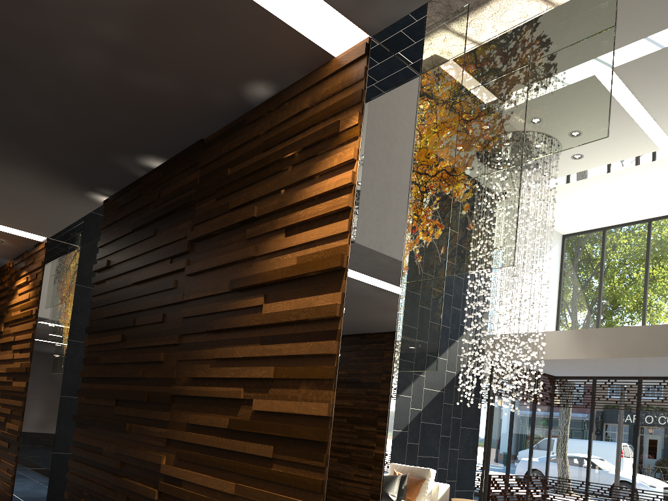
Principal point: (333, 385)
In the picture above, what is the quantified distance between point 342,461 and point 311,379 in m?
0.34

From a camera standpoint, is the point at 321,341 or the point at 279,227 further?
the point at 279,227

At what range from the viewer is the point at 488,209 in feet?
10.4

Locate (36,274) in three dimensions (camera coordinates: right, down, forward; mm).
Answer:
(-2913, -1092, 5515)

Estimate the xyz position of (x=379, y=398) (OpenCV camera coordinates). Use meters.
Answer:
(0.18, 0.05, 2.25)

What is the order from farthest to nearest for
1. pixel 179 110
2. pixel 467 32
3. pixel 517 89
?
pixel 517 89 → pixel 179 110 → pixel 467 32

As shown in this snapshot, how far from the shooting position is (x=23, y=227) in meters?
5.15

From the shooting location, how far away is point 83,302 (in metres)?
5.64

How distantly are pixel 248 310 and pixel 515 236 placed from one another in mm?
1501

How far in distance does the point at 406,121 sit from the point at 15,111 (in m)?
2.18

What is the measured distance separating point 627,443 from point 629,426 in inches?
12.9

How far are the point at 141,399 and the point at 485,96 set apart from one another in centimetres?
267

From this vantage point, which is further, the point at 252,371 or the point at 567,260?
the point at 567,260

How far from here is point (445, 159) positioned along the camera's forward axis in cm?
344

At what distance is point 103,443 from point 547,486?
33.7ft

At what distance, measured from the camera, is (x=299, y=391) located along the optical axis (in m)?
2.23

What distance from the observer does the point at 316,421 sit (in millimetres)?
2138

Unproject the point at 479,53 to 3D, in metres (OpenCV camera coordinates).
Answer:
(0.86, -1.98, 3.35)

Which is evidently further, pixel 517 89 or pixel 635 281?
pixel 635 281

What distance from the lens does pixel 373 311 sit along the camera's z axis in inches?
87.5

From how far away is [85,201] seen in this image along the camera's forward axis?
4.32 metres

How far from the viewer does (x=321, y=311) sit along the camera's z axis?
216cm

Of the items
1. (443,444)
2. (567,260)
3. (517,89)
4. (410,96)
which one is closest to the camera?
(410,96)
